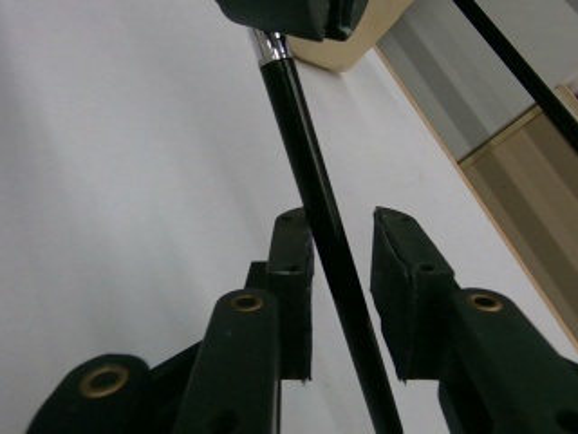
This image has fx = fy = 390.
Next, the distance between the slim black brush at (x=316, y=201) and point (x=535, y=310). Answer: 34.7cm
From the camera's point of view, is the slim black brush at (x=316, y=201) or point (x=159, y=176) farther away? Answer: point (x=159, y=176)
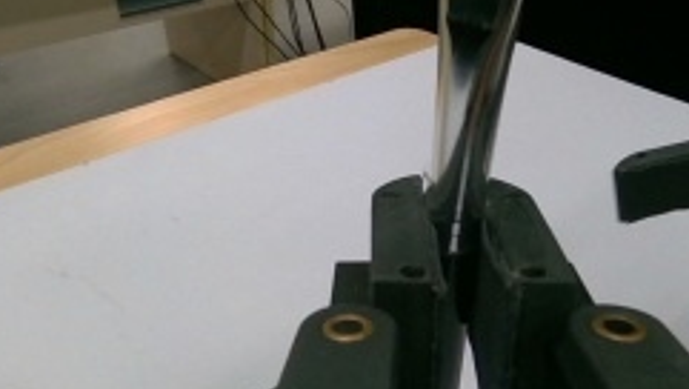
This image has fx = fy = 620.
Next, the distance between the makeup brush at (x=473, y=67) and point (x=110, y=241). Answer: 29.7cm
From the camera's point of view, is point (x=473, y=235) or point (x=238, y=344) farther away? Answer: point (x=238, y=344)
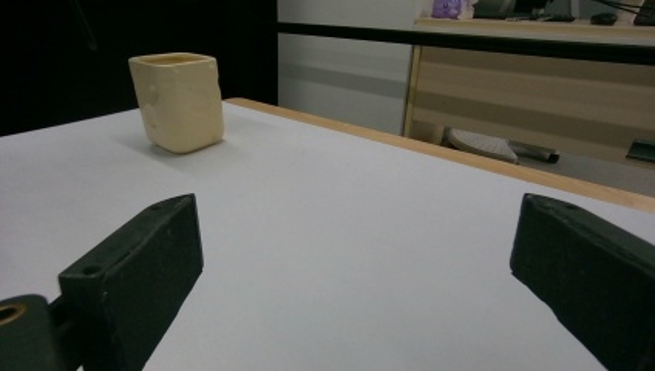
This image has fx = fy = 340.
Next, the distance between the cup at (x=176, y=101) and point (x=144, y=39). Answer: 73.5cm
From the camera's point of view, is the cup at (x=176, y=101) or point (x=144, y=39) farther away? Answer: point (x=144, y=39)
